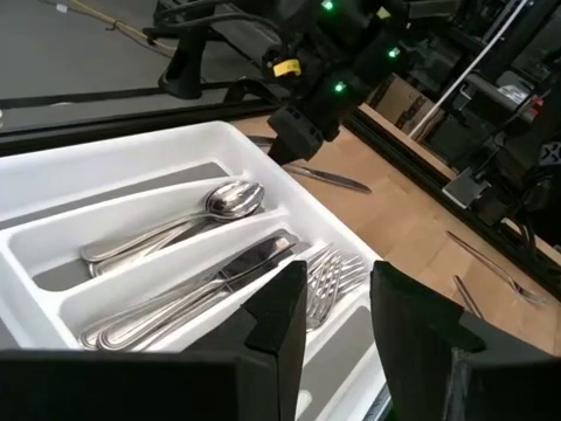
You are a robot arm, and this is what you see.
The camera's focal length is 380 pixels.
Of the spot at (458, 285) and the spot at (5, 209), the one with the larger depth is the spot at (458, 285).
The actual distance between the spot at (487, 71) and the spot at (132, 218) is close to 37.0 in.
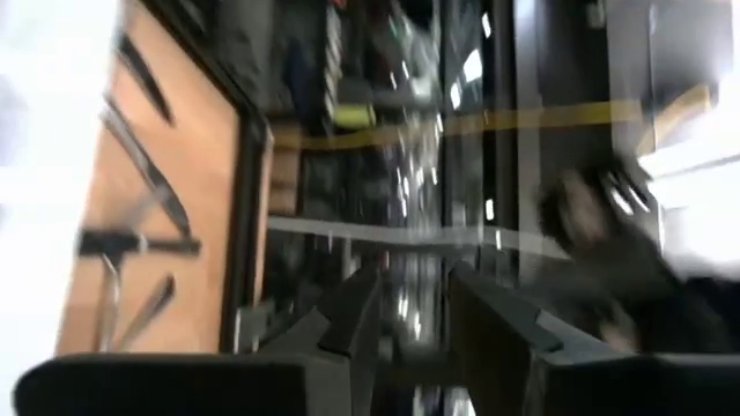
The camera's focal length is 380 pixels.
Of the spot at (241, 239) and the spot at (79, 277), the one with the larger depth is the spot at (241, 239).
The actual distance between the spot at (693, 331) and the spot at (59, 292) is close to 11.1 in.
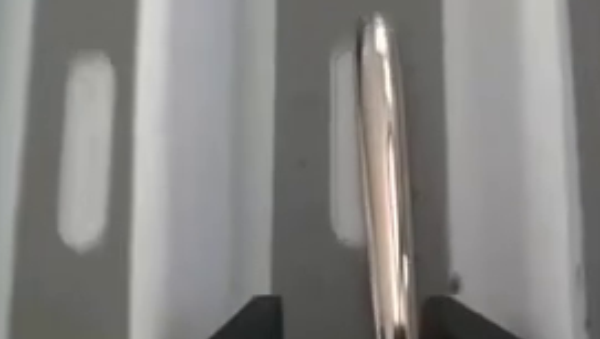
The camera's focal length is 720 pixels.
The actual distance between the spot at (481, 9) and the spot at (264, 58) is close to 1.8 in.
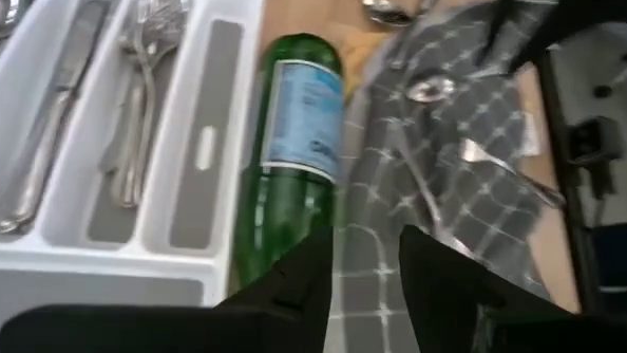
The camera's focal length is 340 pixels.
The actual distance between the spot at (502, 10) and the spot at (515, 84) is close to 8.9 in.
